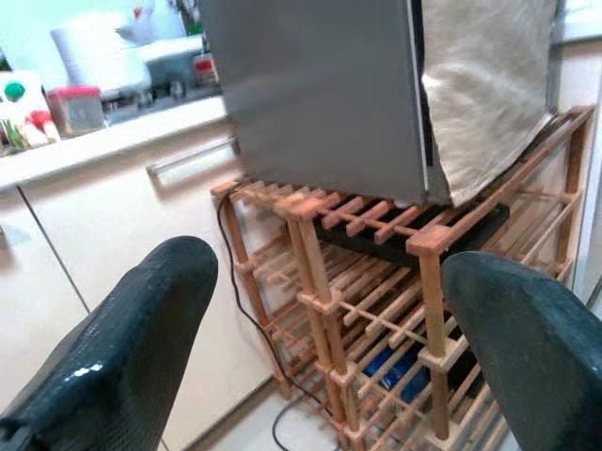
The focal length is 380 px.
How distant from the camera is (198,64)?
3.342ft

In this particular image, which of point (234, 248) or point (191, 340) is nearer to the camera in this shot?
point (191, 340)

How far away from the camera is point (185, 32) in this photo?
101.2 cm

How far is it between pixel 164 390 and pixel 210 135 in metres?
0.722

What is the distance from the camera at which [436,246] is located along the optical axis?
1.415 feet

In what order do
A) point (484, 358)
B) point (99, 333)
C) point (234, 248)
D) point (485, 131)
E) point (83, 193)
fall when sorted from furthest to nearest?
1. point (234, 248)
2. point (83, 193)
3. point (485, 131)
4. point (484, 358)
5. point (99, 333)

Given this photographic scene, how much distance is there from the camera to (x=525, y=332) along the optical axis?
71 millimetres

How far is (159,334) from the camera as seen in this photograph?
0.070 meters

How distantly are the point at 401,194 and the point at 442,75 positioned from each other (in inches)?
6.29

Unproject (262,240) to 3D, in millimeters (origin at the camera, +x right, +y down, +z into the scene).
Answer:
(-92, 30, 865)

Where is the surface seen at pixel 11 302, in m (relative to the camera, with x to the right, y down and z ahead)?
(-0.459, 0.118, 0.598)

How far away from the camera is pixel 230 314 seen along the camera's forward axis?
0.876 metres

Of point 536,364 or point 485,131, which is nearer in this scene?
point 536,364

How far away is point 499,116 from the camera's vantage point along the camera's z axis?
0.469m

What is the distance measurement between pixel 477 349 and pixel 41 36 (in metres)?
1.124

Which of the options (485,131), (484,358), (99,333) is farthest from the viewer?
(485,131)

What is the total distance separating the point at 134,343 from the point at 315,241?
547 mm

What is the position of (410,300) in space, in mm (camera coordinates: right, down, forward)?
(173, 119, 619)

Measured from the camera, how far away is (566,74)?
2.419 feet

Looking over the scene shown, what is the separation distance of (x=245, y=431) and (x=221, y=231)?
536mm

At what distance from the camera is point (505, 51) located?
455mm

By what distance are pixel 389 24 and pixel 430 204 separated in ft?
0.717

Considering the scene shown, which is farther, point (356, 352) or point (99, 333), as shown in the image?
point (356, 352)
